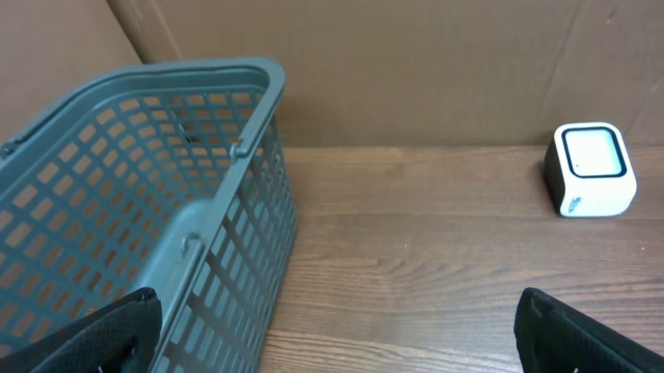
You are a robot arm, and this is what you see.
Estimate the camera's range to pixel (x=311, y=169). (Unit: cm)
Around 66.8 centimeters

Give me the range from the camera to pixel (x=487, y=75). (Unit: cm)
Around 53.8 centimeters

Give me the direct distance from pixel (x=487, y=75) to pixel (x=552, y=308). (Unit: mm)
Around 547 millimeters

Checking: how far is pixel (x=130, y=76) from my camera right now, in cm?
Around 45.5 centimeters

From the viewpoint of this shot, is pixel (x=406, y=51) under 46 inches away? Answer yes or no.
Yes

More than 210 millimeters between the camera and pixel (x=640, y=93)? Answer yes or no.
Yes

